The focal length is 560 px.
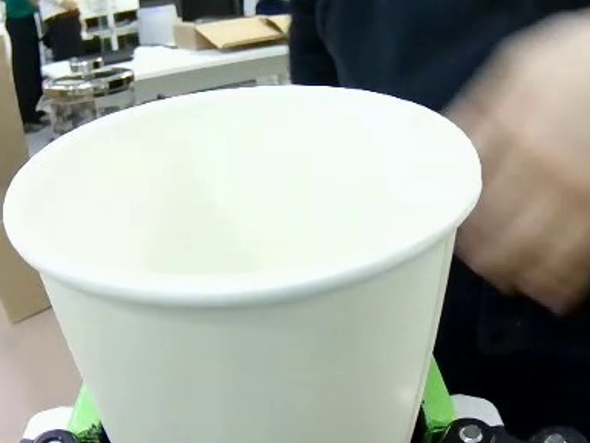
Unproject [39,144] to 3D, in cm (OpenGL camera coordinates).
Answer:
(-192.5, 58.2, -389.6)

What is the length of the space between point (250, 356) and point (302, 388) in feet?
0.035

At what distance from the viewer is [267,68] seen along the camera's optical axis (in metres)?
1.666

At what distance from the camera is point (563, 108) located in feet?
0.664

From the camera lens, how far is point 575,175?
0.668 feet

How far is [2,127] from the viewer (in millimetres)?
455

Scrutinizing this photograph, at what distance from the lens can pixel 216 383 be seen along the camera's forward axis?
0.249 feet

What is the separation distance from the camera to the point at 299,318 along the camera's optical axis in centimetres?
7.1

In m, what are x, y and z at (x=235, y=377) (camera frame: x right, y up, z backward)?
(-0.008, -0.022, -0.075)

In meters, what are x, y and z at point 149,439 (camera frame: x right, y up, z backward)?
(-0.024, -0.037, -0.087)

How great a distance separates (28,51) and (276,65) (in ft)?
10.990

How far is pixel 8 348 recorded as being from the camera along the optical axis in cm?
39.1

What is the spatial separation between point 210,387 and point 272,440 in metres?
0.016

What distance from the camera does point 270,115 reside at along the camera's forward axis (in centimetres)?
13.6

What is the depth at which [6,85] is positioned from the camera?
17.60 inches
